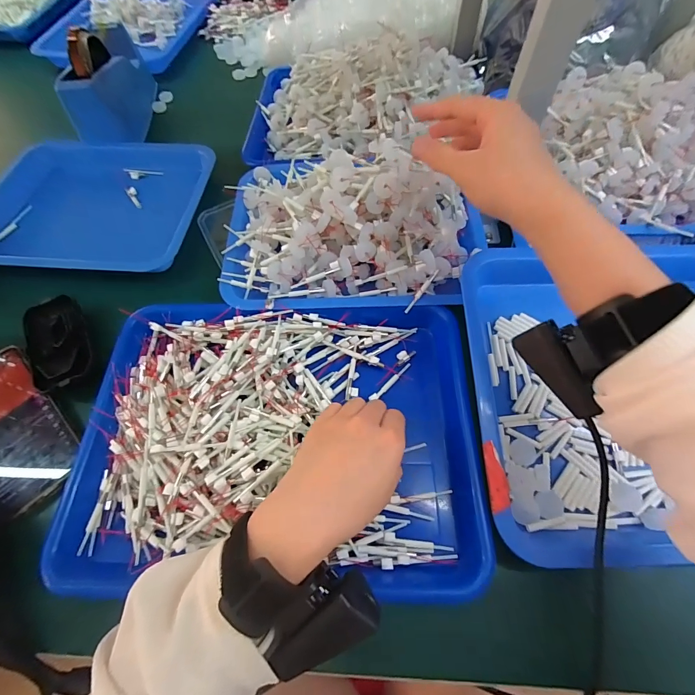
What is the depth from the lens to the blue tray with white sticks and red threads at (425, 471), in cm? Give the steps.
Opposite edges: (42, 548), (495, 548)
Actual size across the line of sight: about 39.7 cm
Apparent size = 495 - 42 = 453 px
Focal length: about 360 px
Depth = focal length * actual size / apparent size = 360 * 39.7 / 453 = 31.5 cm
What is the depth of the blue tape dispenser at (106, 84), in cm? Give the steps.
Opposite edges: (107, 27), (107, 143)
Actual size across the line of sight: about 17.1 cm
Apparent size = 143 - 27 = 116 px
Depth = focal length * actual size / apparent size = 360 * 17.1 / 116 = 53.1 cm
